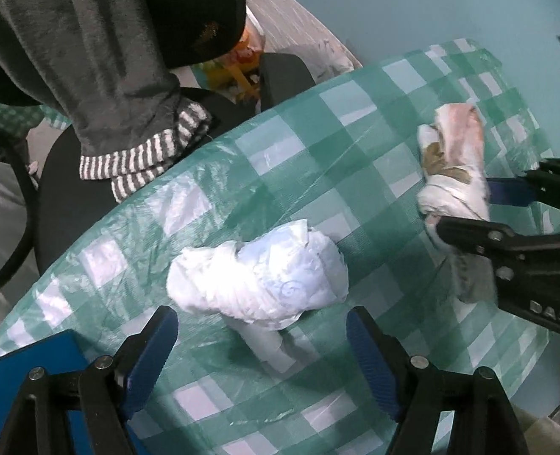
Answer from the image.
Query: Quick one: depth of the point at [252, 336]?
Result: Estimated at 5.5 in.
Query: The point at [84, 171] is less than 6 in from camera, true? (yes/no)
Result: No.
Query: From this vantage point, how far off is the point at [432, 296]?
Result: About 6.5 in from the camera.
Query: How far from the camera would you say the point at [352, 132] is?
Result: I'd estimate 6.6 in.
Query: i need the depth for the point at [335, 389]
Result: 6.0 in.
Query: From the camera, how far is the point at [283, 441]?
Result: Depth: 5.8 in.
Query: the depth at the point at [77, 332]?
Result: Close to 5.5 in.
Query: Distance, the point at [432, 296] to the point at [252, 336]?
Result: About 5.2 in apart.
